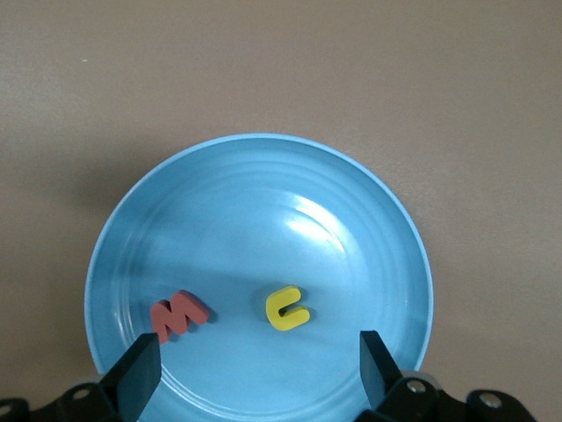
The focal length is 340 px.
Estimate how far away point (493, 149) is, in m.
0.218
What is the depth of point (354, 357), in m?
0.215
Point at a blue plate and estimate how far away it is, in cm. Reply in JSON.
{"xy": [242, 217], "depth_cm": 20.8}
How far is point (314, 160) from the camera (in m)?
0.195
